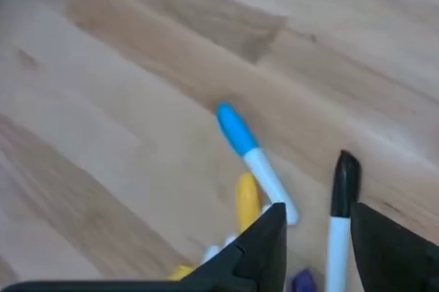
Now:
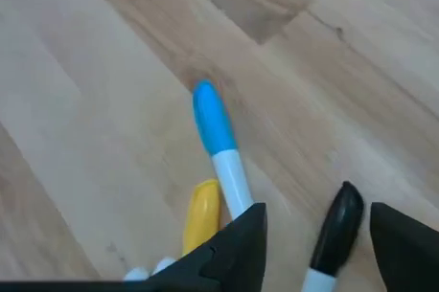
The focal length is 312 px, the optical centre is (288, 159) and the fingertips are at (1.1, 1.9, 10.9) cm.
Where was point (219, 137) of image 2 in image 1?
[243, 142]
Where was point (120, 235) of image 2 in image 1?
[192, 228]
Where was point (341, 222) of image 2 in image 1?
[345, 180]
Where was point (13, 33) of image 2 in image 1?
[71, 104]
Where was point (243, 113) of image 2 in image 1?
[257, 119]
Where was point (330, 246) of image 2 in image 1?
[341, 198]
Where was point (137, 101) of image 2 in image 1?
[177, 131]
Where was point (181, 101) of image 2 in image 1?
[209, 123]
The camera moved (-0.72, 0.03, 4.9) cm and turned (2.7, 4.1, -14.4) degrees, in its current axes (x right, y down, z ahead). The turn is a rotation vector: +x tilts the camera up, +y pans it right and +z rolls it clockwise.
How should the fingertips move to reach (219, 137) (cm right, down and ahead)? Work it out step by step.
Same point in image 1: (243, 142)
Lens distortion: small
With the camera's turn undone = (243, 142) rotated by (-2.7, -4.1, 14.4) degrees = (224, 143)
Parallax in y = 143 - 137 = 6 px, too small to triangulate
Estimated depth ≈ 14.0 cm
Right of the camera = (x - centre x) × depth / focal length = (219 - 288) × 14.0 / 312 = -3.1 cm
Down from the camera = (y - centre y) × depth / focal length = (137 - 159) × 14.0 / 312 = -1.0 cm
Offset = (right, down, depth) - fingertips = (-3.1, -1.0, 14.0) - (1.1, 1.9, 10.9) = (-4.2, -2.9, 3.1) cm
Would the fingertips close on that exact spot? no
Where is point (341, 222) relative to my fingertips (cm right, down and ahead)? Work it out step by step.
Same point in image 1: (345, 180)
Lens distortion: small
With the camera's turn undone = (345, 180) rotated by (-2.7, -4.1, 14.4) degrees = (314, 205)
Parallax in x = 314 - 341 = -27 px
Pixels from centre = 314 - 288 = 26 px
Depth = (focal length × move right - pixels from centre × move ahead) / parallax = (312 × (-0.72) - 26 × 4.9) / (-27) = (-224.64 - 127.4) / (-27) = -352.04 / (-27) = 13.0 cm
Right of the camera = (x - centre x) × depth / focal length = (341 - 288) × 13.0 / 312 = 2.2 cm
Down from the camera = (y - centre y) × depth / focal length = (222 - 159) × 13.0 / 312 = 2.6 cm
Offset = (right, down, depth) - fingertips = (2.2, 2.6, 13.0) - (1.1, 1.9, 10.9) = (1.1, 0.7, 2.1) cm
Would the fingertips close on that exact spot? no
